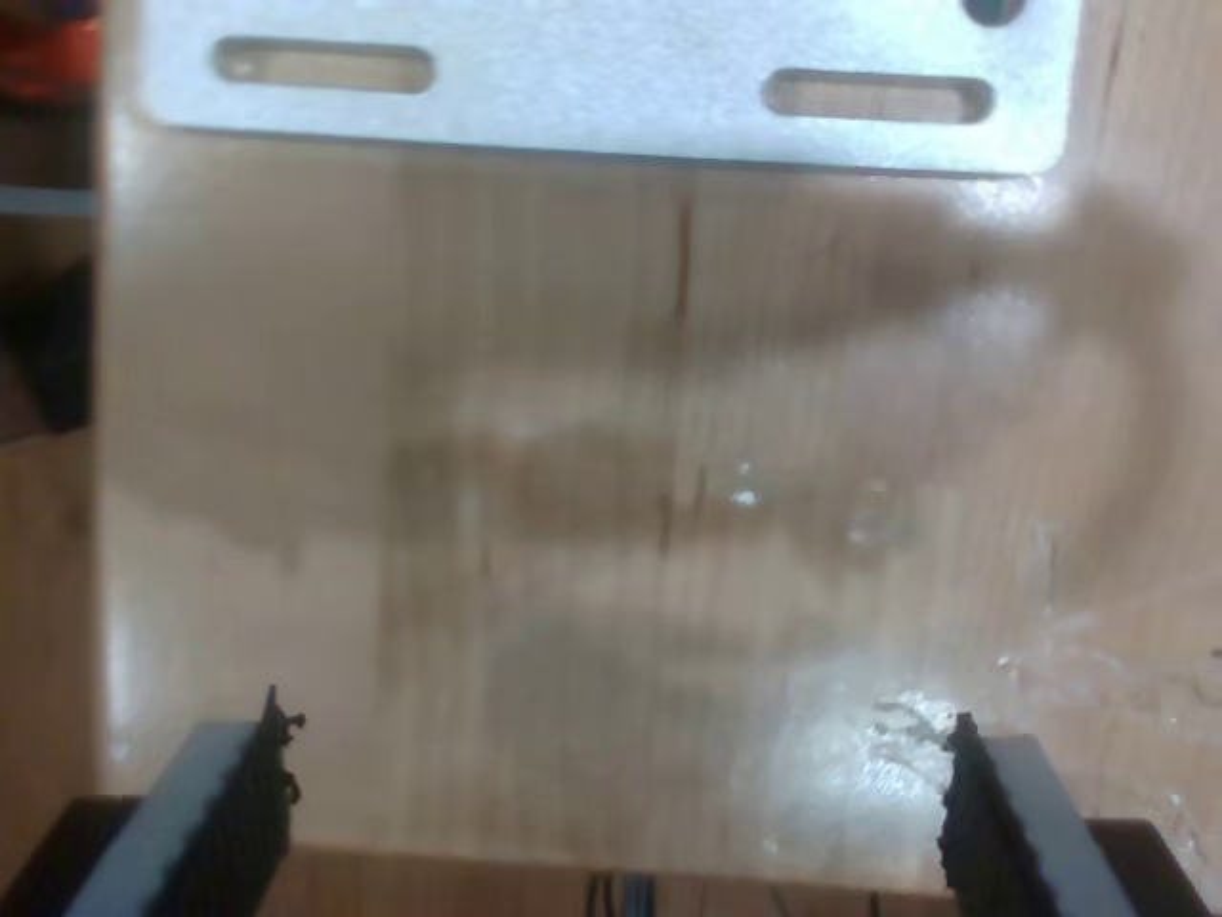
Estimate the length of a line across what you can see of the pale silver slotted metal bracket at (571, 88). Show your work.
Physical span ~ 12.5 cm
Edge pixels: (134, 88), (1070, 88)
Span in the image = 1070 - 134 = 936 px
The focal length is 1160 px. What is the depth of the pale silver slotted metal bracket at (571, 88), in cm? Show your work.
Depth = focal length * physical span / span in the image = 1160 * 12.5 / 936 = 15.5 cm
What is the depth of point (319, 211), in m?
0.165
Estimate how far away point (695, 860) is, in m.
0.187
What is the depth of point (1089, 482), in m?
0.172
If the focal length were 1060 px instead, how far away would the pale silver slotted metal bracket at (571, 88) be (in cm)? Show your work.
Depth = focal length * physical span / span in the image = 1060 * 12.5 / 936 = 14.2 cm
